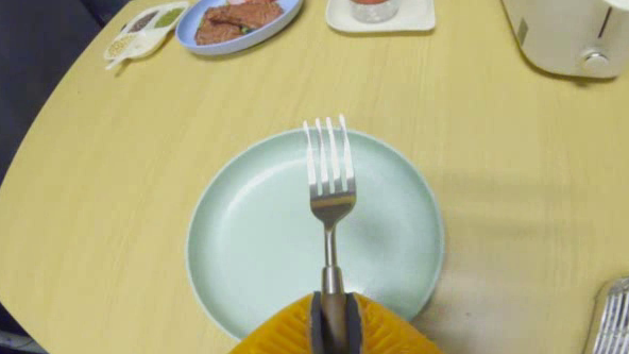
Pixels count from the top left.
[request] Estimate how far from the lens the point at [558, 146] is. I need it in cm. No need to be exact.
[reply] 26
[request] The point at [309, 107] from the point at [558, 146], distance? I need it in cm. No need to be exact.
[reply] 26
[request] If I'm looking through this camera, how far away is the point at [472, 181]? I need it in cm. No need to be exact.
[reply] 27
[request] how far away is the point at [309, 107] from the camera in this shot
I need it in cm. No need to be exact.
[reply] 36
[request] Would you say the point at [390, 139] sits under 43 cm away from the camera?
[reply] Yes
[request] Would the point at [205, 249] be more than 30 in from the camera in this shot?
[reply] No
